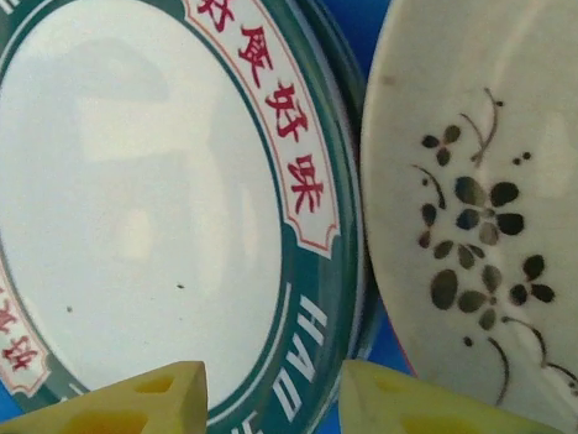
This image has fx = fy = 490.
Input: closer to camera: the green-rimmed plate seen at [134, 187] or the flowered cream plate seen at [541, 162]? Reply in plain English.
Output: That would be the flowered cream plate.
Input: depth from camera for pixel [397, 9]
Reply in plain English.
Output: Estimated at 8.1 centimeters.
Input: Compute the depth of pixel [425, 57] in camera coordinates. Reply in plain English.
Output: It's roughly 8.4 centimeters from the lens.
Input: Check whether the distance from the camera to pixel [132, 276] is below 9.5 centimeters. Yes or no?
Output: No.
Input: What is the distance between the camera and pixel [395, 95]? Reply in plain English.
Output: Depth: 8.7 centimeters.
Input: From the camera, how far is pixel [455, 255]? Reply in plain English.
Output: That's 9.4 centimeters.
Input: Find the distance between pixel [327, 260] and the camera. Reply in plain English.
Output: Estimated at 10.2 centimeters.
